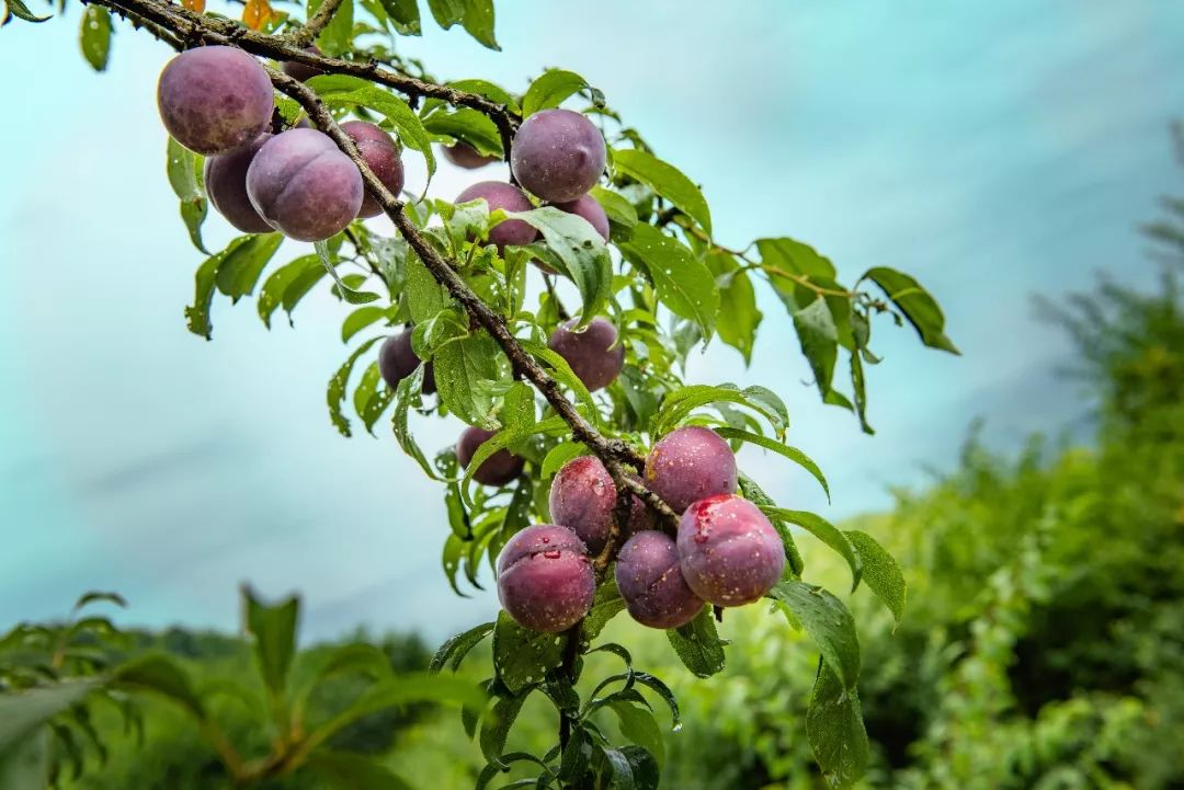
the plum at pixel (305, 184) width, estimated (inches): 1.9
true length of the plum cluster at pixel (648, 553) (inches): 4.3
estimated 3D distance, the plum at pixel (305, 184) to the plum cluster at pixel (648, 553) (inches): 8.3
